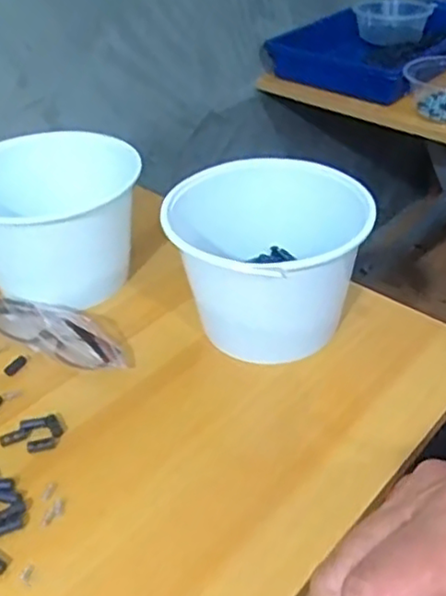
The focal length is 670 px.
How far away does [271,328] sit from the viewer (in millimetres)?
515

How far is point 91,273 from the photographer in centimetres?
59.7

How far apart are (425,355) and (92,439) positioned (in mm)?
272

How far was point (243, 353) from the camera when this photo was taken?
0.548 m

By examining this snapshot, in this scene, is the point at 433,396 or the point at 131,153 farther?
the point at 131,153

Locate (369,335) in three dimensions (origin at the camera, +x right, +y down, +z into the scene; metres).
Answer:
(0.126, 0.032, 0.577)

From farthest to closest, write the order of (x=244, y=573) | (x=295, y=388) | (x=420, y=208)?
(x=420, y=208) > (x=295, y=388) > (x=244, y=573)

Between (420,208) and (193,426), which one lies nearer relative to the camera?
(193,426)

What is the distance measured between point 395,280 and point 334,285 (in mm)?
891

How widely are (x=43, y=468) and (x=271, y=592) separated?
176 millimetres

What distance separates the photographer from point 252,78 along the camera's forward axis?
1.005m

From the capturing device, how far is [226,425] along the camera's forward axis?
0.503m

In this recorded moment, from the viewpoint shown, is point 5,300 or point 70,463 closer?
point 70,463

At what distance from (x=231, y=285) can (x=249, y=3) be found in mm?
611

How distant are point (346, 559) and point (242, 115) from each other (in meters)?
0.898

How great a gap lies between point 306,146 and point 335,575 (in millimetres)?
1139

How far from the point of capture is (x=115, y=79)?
0.848 m

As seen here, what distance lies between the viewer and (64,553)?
0.432 metres

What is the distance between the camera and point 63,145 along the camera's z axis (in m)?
0.615

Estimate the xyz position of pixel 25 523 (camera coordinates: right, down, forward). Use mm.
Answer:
(-124, 142, 448)

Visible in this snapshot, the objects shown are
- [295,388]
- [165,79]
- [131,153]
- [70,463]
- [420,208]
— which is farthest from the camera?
[420,208]

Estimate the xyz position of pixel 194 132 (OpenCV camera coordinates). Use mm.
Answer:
(-41, -244, 986)

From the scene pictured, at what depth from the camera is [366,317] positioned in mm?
592
